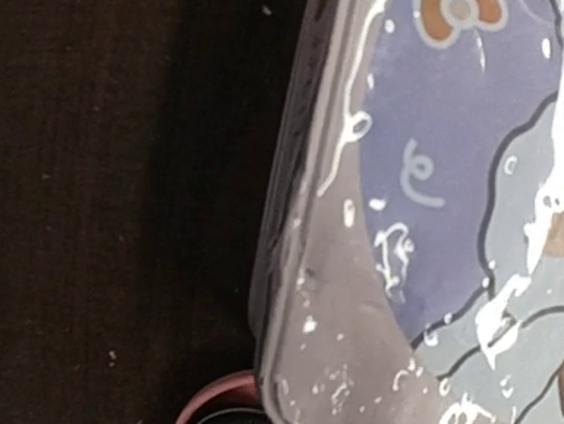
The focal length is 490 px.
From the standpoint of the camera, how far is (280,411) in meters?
0.110

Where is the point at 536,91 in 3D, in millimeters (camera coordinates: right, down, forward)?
(60, -29, 105)

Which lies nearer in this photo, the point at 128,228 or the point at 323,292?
the point at 323,292

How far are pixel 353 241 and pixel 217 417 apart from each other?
0.287 feet

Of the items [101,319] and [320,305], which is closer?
[320,305]

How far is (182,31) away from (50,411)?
0.479 ft

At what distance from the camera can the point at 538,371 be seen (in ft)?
0.378

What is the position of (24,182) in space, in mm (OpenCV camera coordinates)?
(-88, -11, 153)

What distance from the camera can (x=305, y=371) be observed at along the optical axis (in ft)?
0.356

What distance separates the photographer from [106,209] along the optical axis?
158mm

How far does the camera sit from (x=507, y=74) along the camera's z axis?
0.104 m

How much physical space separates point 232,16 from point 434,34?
0.078 m

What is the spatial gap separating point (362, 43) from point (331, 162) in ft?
0.087

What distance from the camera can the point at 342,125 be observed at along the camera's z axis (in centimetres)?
10.2

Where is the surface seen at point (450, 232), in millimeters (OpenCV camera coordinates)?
(38, 4, 107)

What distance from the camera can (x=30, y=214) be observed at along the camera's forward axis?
6.10 inches

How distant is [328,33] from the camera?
10.2 centimetres

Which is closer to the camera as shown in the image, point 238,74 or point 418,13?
point 418,13

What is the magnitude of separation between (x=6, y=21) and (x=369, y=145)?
13.3 centimetres

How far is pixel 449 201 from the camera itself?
10.6cm

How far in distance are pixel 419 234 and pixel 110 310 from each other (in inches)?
4.33
